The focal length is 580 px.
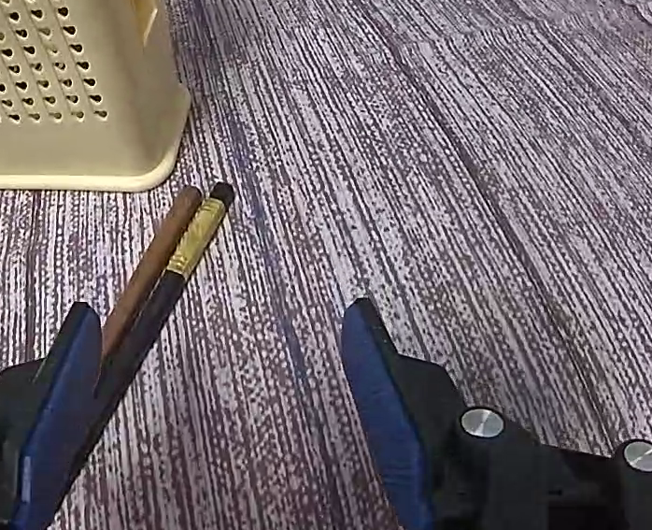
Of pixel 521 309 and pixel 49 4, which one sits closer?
pixel 49 4

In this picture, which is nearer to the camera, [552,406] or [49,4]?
[49,4]

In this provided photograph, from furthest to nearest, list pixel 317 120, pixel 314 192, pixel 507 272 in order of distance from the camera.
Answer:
pixel 317 120 > pixel 314 192 > pixel 507 272

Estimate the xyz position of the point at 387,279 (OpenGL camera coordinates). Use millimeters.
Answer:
(20, -5, -187)

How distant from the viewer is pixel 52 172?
0.671 feet

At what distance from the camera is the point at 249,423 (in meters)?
0.160

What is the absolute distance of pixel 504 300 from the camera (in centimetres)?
18.2

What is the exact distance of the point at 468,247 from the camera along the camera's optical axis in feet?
0.635

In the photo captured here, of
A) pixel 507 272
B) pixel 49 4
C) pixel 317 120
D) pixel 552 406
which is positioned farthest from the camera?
pixel 317 120

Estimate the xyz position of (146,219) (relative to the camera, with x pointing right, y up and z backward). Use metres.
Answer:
(-0.065, 0.016, -0.202)

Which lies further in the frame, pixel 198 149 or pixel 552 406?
pixel 198 149

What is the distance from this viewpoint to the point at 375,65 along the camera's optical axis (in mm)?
248

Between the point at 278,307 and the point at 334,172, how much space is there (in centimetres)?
6.0

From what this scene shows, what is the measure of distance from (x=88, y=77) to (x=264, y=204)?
0.251 feet

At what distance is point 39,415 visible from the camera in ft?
0.261

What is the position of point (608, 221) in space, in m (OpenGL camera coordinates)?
(0.107, 0.012, -0.197)

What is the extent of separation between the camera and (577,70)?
0.247 metres

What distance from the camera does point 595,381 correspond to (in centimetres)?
16.4

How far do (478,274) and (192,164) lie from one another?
115 mm

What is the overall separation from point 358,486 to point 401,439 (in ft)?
0.232

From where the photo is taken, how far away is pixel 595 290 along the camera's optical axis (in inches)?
7.17

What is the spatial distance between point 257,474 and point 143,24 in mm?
152

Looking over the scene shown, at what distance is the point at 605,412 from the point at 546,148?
0.359ft
